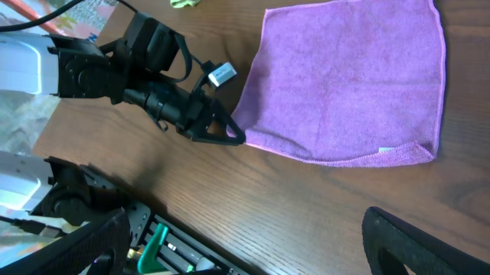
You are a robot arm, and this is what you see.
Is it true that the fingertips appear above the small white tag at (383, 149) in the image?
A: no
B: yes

A

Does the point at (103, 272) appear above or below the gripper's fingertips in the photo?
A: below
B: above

A

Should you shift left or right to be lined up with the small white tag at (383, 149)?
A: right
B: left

A

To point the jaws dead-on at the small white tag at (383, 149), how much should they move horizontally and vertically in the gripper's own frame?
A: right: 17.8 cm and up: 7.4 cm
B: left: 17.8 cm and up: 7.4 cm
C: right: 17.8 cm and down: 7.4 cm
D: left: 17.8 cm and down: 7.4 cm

C

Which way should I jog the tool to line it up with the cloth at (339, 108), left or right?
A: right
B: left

A

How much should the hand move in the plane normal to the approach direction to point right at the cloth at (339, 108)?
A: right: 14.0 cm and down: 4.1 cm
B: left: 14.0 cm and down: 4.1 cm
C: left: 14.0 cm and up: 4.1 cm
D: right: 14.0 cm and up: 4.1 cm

A

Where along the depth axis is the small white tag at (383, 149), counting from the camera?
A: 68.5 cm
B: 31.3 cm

B

